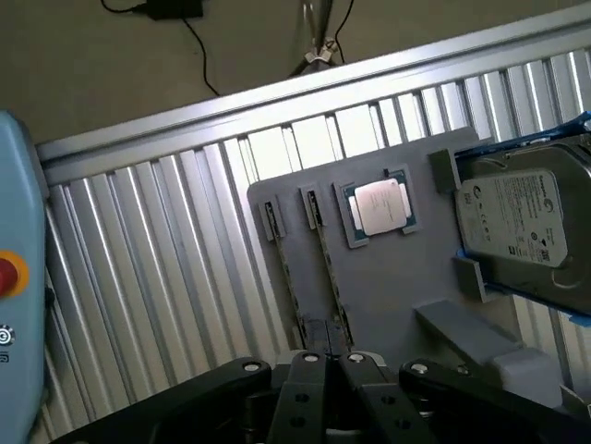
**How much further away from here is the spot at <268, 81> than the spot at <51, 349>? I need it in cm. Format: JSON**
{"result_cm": 81.8}

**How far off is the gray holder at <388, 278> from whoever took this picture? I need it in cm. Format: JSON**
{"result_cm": 32.3}

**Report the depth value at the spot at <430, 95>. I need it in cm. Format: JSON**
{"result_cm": 32.3}

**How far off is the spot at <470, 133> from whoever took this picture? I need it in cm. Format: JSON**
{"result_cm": 32.1}

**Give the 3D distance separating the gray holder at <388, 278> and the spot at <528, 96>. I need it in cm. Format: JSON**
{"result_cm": 21.0}

